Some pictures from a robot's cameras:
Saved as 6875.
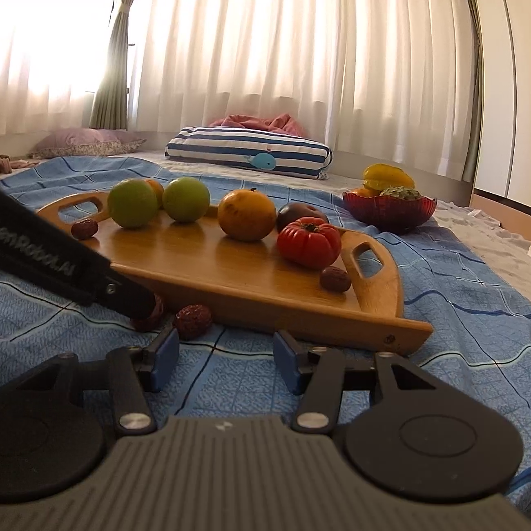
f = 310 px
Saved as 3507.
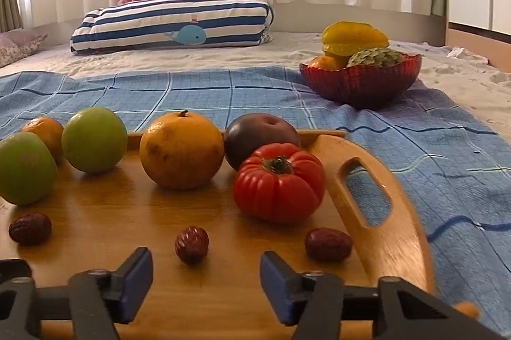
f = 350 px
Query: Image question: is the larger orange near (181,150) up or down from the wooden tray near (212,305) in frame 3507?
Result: Up.
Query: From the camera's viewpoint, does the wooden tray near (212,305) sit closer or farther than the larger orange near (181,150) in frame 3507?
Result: Closer.
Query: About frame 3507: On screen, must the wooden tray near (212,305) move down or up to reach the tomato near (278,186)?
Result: Up.
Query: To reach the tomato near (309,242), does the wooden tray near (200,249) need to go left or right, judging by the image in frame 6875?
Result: Right.
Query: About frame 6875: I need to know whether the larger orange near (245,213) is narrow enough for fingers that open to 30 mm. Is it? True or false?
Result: False.
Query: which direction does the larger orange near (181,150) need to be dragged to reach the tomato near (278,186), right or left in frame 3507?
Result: Right.
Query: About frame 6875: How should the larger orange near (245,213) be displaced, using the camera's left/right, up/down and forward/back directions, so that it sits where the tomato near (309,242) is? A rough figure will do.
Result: Right 55 mm, down 33 mm and back 47 mm.
